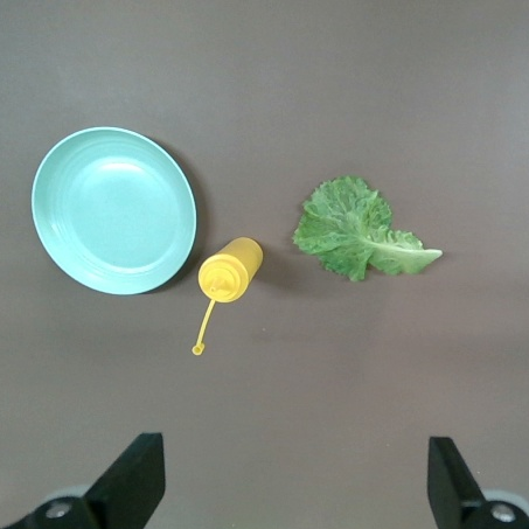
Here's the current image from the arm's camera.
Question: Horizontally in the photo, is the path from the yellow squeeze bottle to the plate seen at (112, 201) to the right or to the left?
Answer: left

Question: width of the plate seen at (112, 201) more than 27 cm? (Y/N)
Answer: N

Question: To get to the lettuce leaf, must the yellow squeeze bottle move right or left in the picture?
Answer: right

